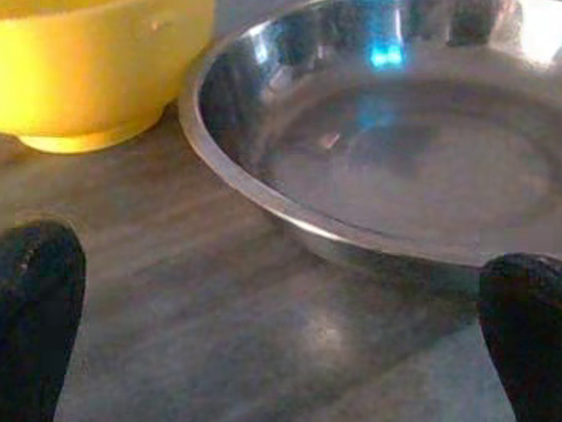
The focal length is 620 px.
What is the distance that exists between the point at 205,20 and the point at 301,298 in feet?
0.34

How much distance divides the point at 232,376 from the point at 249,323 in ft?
0.05

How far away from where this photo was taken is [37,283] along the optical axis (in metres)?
0.08

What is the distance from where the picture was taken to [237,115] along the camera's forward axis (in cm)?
19.7

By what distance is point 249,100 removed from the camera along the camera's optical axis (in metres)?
0.20

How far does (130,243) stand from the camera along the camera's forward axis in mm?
172

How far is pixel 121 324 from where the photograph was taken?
148 millimetres

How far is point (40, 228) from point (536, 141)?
0.552 feet

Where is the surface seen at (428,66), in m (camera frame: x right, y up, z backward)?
(0.055, 0.054, -0.238)

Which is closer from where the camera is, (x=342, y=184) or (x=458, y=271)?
(x=458, y=271)

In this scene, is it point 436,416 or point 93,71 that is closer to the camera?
point 436,416

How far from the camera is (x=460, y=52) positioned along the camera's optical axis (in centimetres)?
23.7

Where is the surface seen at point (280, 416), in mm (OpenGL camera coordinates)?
(0, -42, -127)

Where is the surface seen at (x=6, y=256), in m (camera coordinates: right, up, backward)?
(-0.036, -0.006, -0.079)

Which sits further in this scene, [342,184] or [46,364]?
[342,184]

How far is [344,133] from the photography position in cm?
21.2

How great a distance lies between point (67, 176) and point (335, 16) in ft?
0.37

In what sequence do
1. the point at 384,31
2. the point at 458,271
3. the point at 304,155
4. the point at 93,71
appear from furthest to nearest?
the point at 384,31 → the point at 304,155 → the point at 93,71 → the point at 458,271

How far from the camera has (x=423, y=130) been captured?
215 mm

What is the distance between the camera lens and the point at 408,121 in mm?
219

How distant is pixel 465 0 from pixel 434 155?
69 millimetres

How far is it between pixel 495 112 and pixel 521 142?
0.02m

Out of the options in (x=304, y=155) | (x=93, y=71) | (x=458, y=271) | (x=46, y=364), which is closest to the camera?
(x=46, y=364)
